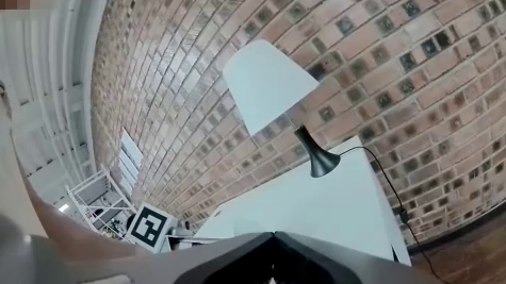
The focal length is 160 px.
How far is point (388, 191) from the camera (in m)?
0.512
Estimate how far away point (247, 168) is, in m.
0.702
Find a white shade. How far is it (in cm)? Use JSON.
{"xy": [265, 83], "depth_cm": 30.9}
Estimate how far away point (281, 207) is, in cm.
41.7
